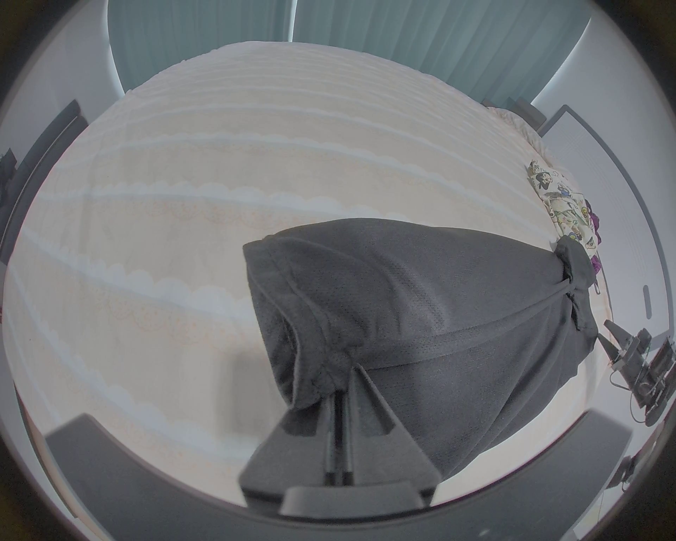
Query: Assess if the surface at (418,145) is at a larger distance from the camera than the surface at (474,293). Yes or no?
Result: Yes
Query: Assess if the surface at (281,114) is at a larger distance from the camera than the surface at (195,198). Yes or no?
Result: Yes
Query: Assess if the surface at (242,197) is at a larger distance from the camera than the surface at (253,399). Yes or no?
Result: Yes
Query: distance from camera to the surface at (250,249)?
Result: Roughly 10.4 centimetres
